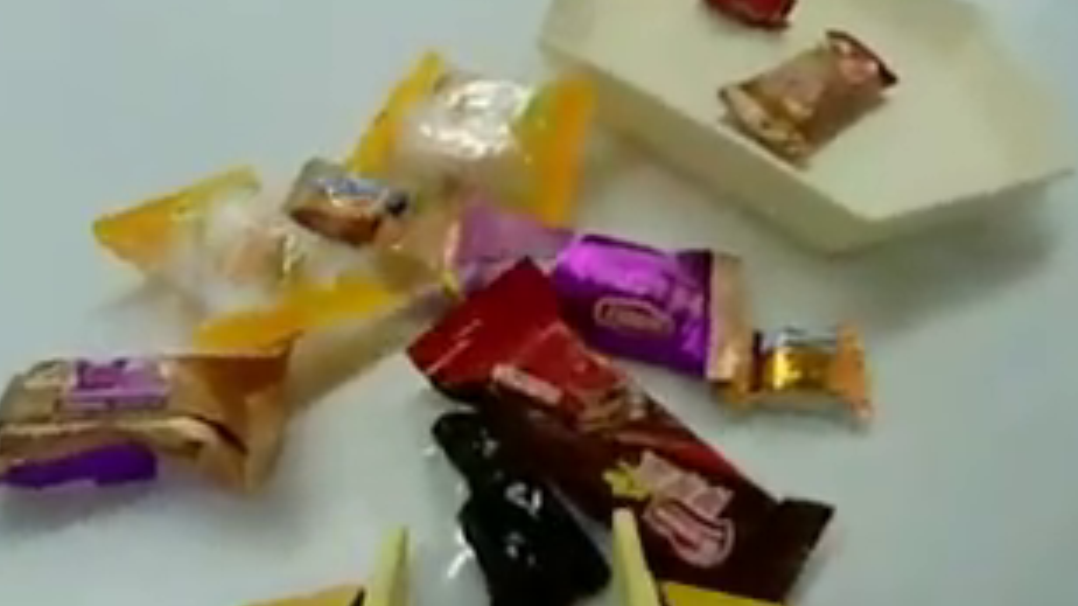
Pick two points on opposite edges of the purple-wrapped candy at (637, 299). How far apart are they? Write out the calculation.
True span ≈ 7.9 cm
Endpoints: (447, 259), (751, 324)
Apparent span = √((751 - 447)² + (324 - 259)²) = 311 px
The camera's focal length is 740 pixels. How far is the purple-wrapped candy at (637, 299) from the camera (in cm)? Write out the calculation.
Distance = focal length · true span / apparent span = 740 · 7.9 / 311 = 18.8 cm
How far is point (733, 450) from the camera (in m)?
0.168
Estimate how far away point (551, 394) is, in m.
0.158
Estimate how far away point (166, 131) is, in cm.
23.3
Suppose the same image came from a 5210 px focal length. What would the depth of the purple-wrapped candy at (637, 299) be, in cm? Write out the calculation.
Distance = focal length · true span / apparent span = 5210 · 7.9 / 311 = 132.3 cm
